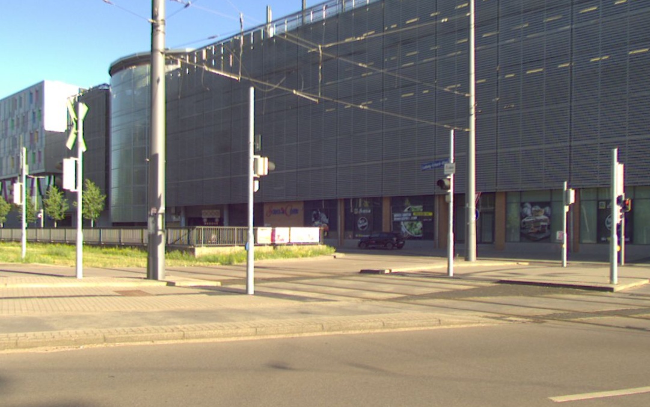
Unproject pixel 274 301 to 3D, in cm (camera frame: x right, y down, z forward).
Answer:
(-76, 140, 879)

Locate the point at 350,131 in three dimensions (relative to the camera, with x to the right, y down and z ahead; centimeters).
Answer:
(224, -656, 5739)

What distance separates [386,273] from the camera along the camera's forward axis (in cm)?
1648

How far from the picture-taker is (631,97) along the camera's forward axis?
41430 mm

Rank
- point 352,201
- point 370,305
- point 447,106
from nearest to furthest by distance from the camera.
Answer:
point 370,305, point 447,106, point 352,201

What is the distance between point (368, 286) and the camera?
1294cm

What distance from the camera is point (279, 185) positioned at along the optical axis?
64051 millimetres

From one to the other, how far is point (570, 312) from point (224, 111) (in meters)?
65.3

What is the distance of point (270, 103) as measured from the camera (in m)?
66.2

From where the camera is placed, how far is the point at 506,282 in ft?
49.3

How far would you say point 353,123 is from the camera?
57035mm

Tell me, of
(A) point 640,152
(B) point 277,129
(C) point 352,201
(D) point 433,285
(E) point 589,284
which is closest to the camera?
(D) point 433,285

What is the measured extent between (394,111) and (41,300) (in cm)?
4757

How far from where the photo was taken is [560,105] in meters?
44.3

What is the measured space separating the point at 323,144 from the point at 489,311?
50393 mm

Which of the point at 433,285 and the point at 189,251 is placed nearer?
the point at 433,285

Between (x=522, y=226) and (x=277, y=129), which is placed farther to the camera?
(x=277, y=129)

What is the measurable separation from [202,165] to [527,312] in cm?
6768

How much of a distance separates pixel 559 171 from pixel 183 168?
1893 inches

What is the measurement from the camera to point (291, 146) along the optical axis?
2450 inches

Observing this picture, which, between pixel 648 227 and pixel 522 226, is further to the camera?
pixel 522 226

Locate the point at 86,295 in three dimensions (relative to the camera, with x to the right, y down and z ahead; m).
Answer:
(-3.68, 1.38, 8.89)

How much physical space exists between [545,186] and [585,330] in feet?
130
